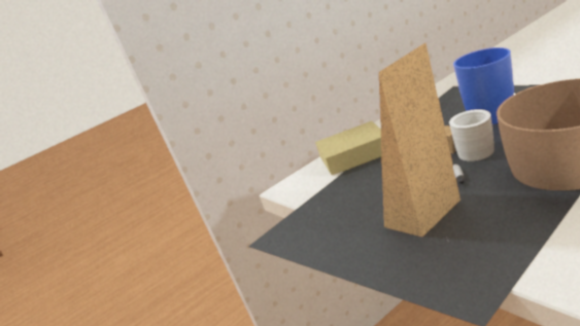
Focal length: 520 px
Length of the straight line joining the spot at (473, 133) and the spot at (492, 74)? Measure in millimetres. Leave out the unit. 112
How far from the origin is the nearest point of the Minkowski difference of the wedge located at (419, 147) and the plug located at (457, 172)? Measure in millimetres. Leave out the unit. 26
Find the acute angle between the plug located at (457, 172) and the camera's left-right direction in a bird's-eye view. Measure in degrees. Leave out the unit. 84
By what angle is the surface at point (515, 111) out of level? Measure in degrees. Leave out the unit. 88
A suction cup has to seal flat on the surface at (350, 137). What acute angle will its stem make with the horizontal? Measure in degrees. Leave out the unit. 90
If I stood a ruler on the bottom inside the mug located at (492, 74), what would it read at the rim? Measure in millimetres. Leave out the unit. 86
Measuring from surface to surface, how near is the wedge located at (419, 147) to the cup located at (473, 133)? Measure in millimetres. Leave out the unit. 82
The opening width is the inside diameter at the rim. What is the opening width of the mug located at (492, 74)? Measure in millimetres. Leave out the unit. 74
